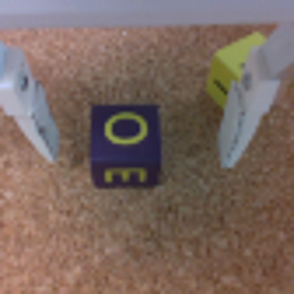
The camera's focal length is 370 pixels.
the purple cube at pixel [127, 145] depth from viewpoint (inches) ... 7
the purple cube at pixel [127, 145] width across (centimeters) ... 3
